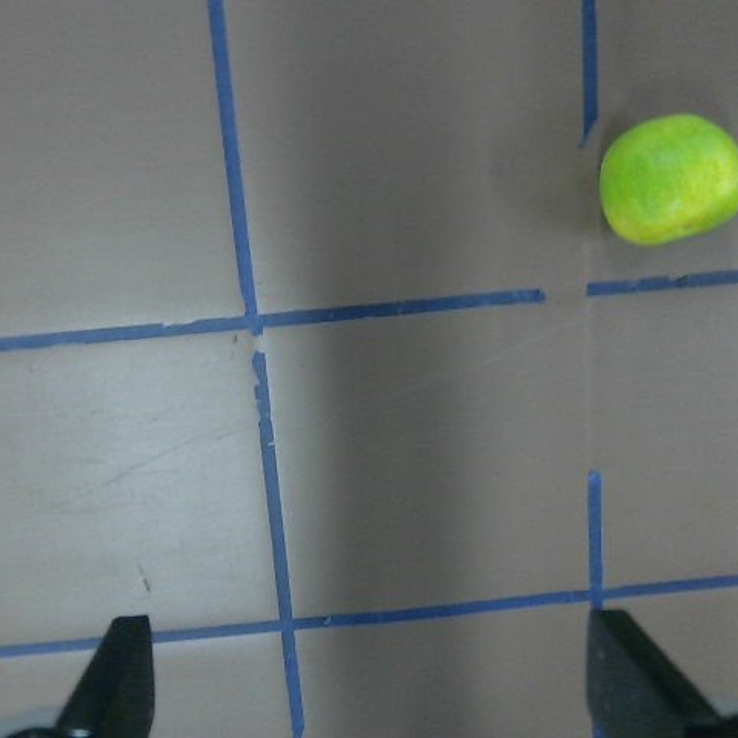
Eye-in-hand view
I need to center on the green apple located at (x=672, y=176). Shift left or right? right
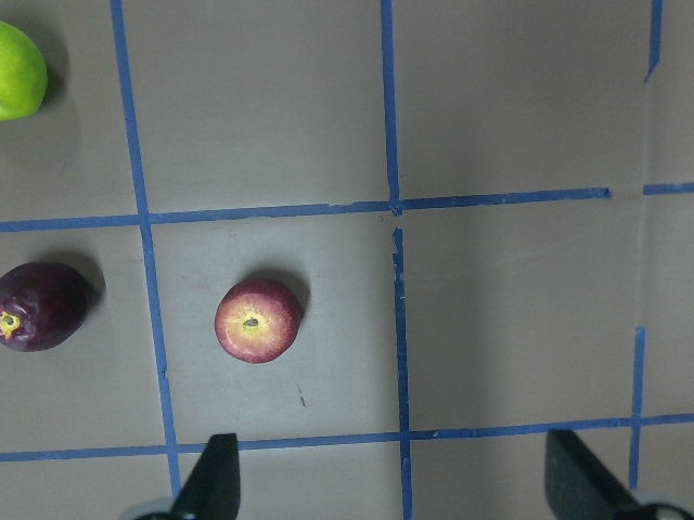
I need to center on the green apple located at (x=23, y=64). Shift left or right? left
